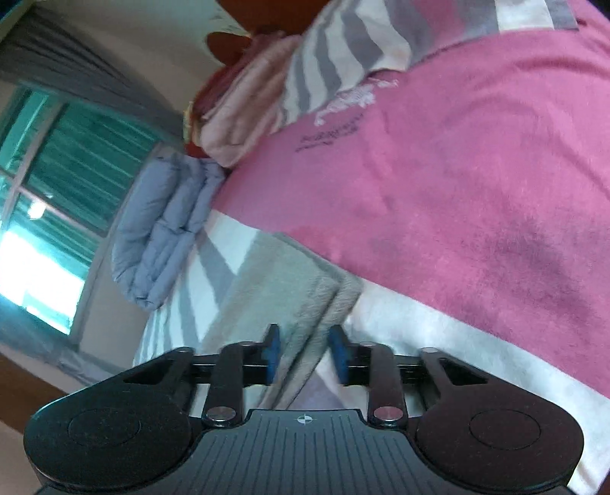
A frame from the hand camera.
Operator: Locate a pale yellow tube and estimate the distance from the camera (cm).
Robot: I can't see the pale yellow tube here.
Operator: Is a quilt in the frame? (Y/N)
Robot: Y
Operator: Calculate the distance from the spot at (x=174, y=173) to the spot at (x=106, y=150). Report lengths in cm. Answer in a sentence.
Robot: A straight line from the spot at (x=174, y=173) to the spot at (x=106, y=150) would be 121.0 centimeters long.
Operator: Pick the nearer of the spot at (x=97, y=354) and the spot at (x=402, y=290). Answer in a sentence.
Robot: Of the spot at (x=97, y=354) and the spot at (x=402, y=290), the one in front from the camera's view is the spot at (x=402, y=290).
